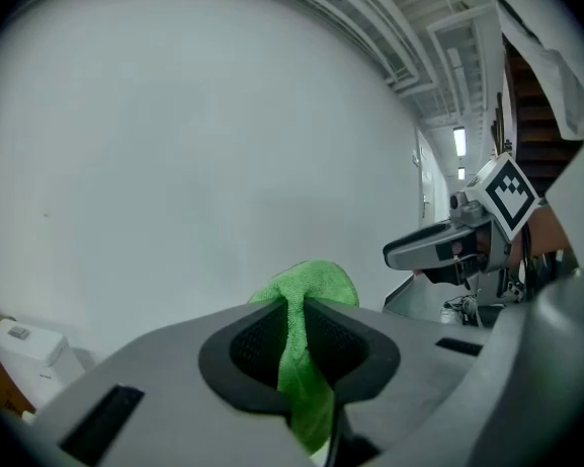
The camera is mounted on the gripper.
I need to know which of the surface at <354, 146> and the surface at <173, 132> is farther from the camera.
The more distant is the surface at <354, 146>.
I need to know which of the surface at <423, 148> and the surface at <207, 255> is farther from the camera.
The more distant is the surface at <423, 148>.
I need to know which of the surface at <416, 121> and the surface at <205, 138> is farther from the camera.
The more distant is the surface at <416, 121>.
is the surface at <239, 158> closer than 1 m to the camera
Yes
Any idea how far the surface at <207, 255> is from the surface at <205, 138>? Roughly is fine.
roughly 0.37 m
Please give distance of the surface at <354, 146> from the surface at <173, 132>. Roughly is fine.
My estimate is 0.84 m.
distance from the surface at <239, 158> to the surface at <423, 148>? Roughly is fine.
My estimate is 2.55 m.
